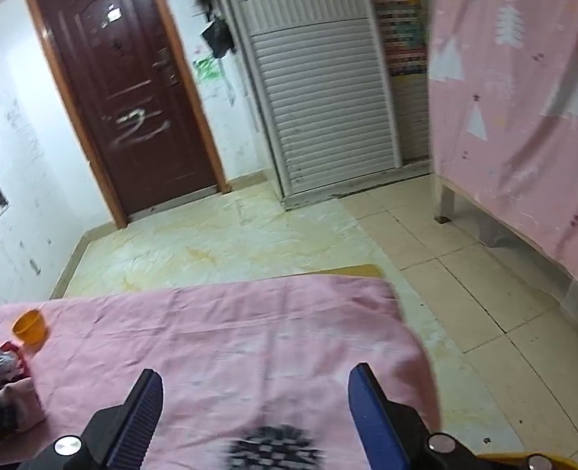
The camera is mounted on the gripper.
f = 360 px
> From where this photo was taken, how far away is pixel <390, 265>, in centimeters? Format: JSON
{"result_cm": 152.1}
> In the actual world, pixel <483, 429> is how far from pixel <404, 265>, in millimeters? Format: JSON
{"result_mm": 803}
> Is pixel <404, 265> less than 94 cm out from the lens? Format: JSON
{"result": false}
